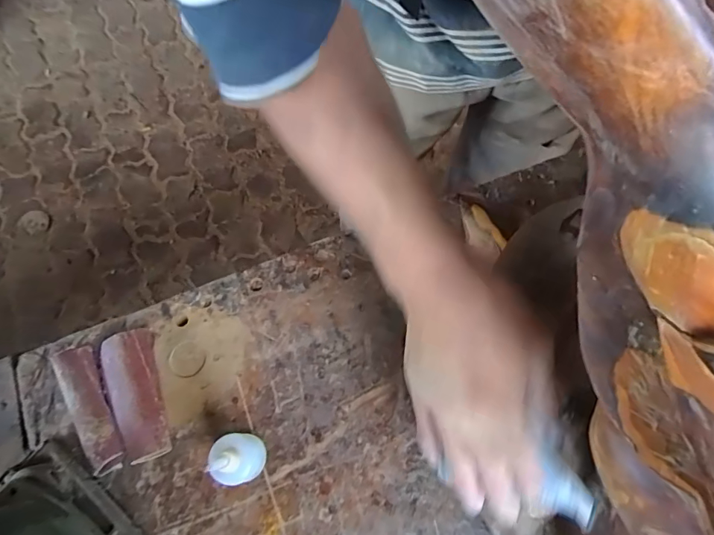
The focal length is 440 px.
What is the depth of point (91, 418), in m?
0.393
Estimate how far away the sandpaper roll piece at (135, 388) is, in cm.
40.1
